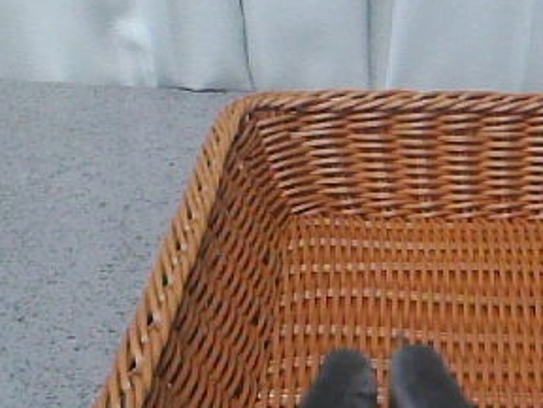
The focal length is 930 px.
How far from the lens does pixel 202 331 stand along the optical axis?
0.34 m

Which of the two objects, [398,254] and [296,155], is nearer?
[398,254]

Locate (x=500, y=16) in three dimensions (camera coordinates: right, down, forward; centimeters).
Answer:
(14.4, -11.9, 57.4)

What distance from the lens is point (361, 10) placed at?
58.4cm

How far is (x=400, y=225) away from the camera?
457mm

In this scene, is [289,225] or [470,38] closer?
[289,225]

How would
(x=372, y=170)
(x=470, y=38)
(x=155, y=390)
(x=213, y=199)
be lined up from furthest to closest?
(x=470, y=38), (x=372, y=170), (x=213, y=199), (x=155, y=390)

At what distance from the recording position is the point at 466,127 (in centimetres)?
45.5

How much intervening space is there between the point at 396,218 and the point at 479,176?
0.154 ft

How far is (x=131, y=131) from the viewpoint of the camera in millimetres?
583

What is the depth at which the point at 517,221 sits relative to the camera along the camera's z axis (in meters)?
0.46

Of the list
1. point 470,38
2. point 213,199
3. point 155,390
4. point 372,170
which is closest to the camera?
point 155,390

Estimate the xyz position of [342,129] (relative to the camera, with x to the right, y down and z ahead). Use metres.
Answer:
(0.035, -0.037, 0.462)

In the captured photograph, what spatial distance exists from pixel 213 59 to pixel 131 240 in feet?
0.60

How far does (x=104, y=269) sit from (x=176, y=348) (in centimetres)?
14.7

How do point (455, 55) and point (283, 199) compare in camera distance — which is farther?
point (455, 55)

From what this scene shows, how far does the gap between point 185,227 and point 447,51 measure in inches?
11.56

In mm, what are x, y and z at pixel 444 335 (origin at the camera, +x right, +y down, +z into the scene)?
(72, 55, 382)

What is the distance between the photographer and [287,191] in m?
0.47

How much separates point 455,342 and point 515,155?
0.397 feet

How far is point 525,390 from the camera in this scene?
13.86 inches

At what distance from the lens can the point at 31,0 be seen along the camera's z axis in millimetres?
621

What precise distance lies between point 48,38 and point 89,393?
322 millimetres
